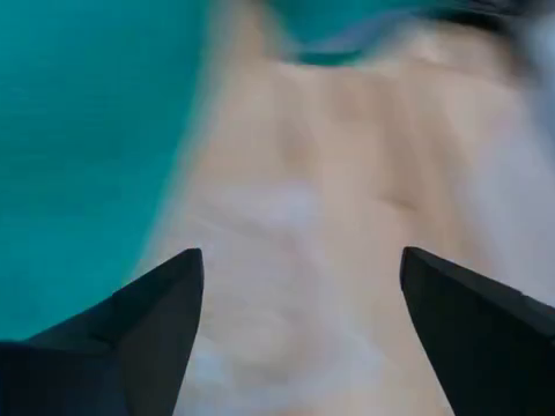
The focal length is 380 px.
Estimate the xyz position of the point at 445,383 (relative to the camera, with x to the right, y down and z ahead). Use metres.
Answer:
(0.039, 0.040, 0.086)

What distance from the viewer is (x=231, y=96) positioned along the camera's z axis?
0.39 metres

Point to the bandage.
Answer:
(15, 150)

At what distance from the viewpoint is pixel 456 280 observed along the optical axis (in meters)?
0.08

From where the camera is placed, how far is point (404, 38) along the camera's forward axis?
49.5 centimetres

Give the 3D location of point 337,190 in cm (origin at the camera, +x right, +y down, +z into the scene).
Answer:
(5.4, -1.7, 34.3)

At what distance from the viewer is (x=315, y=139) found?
1.223 ft

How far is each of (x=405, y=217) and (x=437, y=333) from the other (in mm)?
262

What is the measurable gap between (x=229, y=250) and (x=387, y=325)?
133 mm

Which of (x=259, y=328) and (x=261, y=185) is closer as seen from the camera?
(x=259, y=328)

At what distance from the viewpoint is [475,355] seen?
0.248 feet

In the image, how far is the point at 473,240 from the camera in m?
0.34

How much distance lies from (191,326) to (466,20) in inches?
23.81

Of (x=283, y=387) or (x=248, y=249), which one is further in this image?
(x=248, y=249)

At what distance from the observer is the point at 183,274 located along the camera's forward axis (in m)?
0.09

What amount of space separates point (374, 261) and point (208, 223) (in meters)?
0.14

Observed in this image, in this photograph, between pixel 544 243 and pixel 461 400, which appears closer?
pixel 461 400

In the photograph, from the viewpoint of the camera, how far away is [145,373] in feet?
0.22
